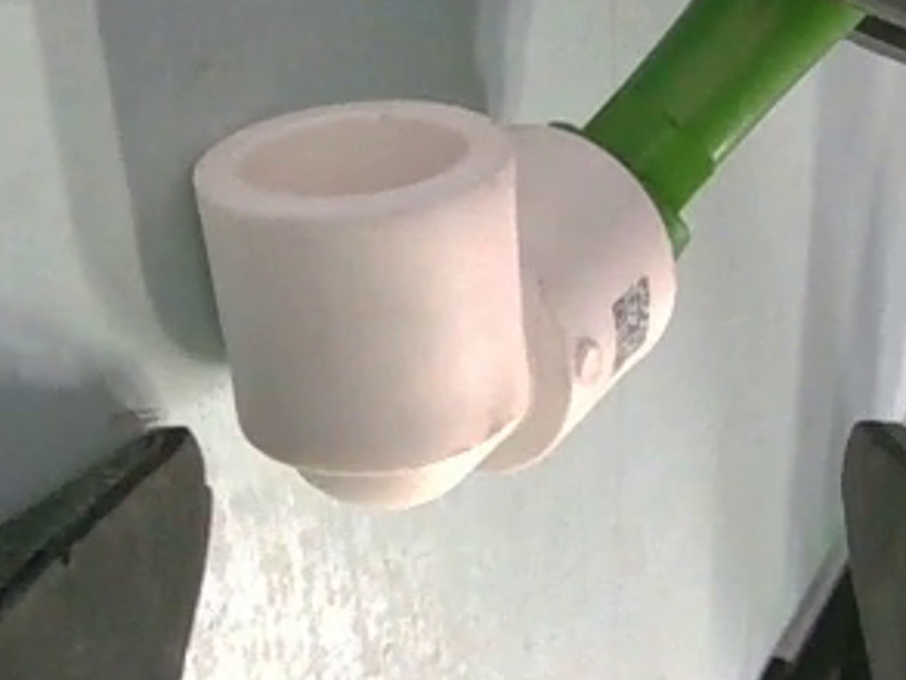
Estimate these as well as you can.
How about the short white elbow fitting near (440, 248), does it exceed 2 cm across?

Yes.

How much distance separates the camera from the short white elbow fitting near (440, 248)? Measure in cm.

13.2 cm.

